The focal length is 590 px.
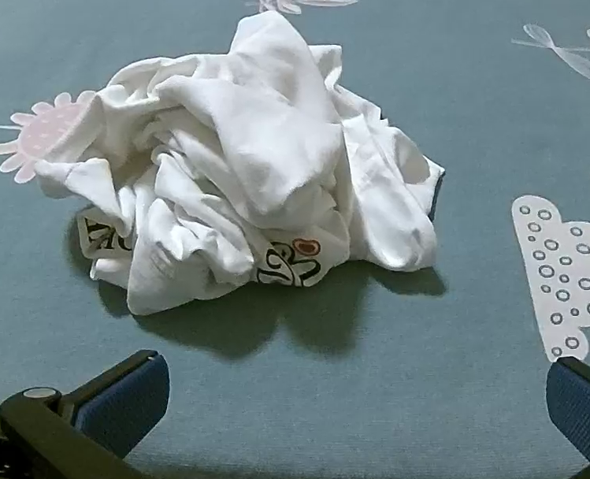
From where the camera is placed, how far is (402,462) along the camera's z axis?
262 mm

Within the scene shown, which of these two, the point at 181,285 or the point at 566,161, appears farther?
the point at 566,161

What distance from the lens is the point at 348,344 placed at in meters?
0.310

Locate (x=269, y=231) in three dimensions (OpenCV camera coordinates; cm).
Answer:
(-1.3, -0.4, 31.0)

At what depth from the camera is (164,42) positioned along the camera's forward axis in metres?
0.581

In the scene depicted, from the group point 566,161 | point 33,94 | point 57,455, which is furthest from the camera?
point 33,94

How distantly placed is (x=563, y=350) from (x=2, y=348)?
1.059 feet

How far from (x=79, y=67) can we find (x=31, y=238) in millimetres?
250

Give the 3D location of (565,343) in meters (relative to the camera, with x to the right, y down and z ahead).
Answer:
(0.148, 0.058, 0.298)

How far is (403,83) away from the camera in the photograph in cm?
49.1

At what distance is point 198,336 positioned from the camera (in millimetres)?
320

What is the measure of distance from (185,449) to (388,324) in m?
0.127

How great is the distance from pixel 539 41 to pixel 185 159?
0.420 metres

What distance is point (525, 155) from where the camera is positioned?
1.349 feet

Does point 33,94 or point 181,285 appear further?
point 33,94

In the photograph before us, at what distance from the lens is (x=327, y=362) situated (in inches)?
11.94

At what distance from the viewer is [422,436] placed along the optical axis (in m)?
0.269

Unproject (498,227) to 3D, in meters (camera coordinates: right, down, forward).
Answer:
(0.130, -0.008, 0.362)

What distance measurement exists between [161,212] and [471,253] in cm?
18.4

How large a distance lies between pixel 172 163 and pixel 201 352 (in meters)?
0.103

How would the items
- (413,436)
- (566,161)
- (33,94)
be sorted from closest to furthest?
1. (413,436)
2. (566,161)
3. (33,94)

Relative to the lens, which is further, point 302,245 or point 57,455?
point 302,245

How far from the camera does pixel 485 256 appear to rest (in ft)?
1.134
